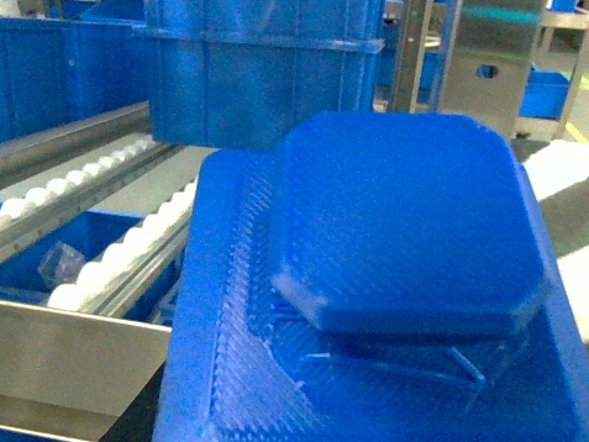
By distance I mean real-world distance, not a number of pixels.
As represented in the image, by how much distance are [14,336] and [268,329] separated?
282mm

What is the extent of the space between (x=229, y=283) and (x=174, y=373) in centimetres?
1.3

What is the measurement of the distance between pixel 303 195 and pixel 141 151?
721mm

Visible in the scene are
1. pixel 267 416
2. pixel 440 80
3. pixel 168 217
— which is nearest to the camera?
pixel 267 416

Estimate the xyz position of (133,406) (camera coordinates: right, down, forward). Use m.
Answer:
(-0.023, 0.027, 0.072)

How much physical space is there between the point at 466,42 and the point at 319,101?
1.461 ft

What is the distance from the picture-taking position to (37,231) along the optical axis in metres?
0.511

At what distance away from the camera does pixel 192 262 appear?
0.222ft

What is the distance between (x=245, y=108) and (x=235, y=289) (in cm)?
69.7

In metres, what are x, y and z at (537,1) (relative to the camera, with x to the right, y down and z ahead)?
(0.127, -0.115, 0.259)

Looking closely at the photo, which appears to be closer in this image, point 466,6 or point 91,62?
point 466,6

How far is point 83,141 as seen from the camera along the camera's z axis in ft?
2.326

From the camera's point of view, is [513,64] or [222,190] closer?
[222,190]

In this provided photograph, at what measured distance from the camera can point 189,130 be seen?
770 millimetres

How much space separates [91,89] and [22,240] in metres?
0.401

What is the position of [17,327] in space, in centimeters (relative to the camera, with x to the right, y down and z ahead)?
(-16.0, 6.2, 29.0)

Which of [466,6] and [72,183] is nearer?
[466,6]

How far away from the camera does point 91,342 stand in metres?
0.284

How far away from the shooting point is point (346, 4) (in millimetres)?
653

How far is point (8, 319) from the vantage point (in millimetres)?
293

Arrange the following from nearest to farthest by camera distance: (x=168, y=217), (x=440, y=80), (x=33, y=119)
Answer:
(x=440, y=80) < (x=168, y=217) < (x=33, y=119)

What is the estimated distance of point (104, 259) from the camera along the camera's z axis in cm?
42.5

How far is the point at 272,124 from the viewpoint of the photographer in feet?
2.430
